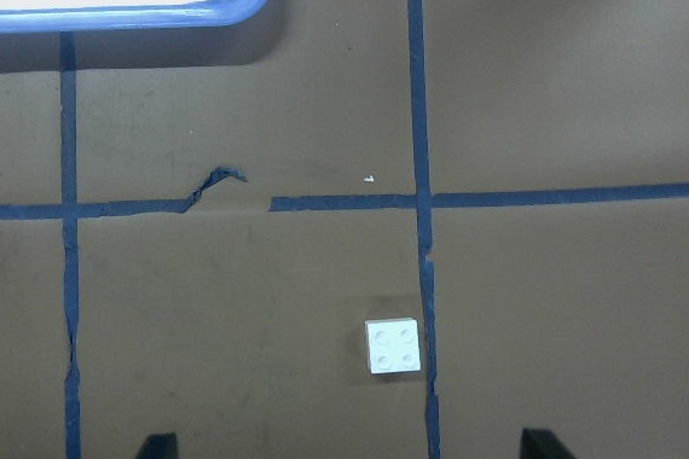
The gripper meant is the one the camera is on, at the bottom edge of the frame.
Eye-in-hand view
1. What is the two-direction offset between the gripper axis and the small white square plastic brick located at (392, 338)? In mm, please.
Right by 43 millimetres and down by 25 millimetres
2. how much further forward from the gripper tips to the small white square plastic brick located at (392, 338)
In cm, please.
~19.5 centimetres
